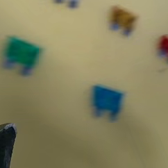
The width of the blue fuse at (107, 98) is 19 mm.
